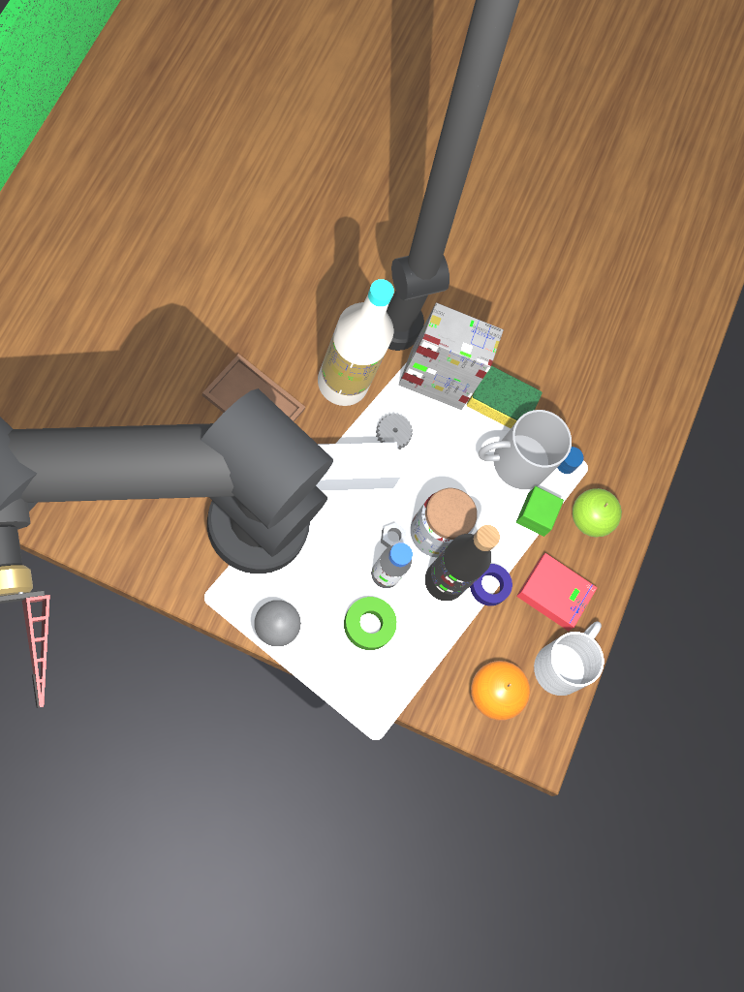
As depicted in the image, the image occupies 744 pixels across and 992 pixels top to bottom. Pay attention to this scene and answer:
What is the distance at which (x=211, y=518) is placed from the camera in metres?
1.81

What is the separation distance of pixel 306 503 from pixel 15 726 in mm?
1165

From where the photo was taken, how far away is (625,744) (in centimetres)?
278.3

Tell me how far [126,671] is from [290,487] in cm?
132.6

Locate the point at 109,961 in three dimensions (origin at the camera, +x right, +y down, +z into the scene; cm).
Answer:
(-48.9, 86.9, 247.2)

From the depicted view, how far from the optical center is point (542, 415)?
1885 millimetres

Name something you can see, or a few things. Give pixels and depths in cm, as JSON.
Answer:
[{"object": "bottle", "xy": [357, 347], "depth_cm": 174.9}]

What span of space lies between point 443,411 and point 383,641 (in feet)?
1.20

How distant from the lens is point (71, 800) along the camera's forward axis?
2545 mm

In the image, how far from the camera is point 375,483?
187.7 cm

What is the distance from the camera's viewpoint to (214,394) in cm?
189.6

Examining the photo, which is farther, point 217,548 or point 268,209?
point 268,209

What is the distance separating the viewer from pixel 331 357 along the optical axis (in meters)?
1.82

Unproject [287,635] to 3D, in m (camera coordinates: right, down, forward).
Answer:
(-0.113, 0.185, 1.758)

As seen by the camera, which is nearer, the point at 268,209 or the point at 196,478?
the point at 196,478

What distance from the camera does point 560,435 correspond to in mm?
1899

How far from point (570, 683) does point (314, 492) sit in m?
0.44

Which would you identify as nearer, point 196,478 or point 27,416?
point 196,478
